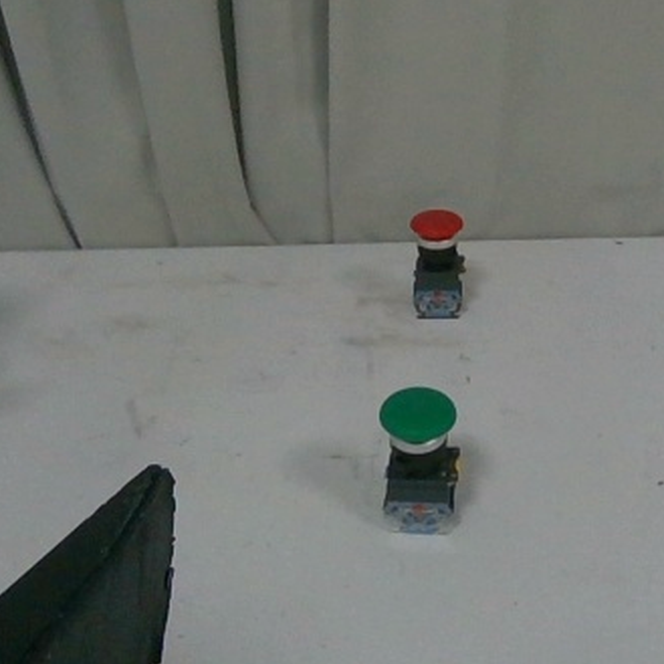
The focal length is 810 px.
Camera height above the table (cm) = 33.6
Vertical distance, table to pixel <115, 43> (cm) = 18.7
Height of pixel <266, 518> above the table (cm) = 0.0
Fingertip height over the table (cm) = 26.4
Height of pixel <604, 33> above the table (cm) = 18.4
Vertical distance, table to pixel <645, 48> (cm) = 17.1
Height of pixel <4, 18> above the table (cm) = 20.7
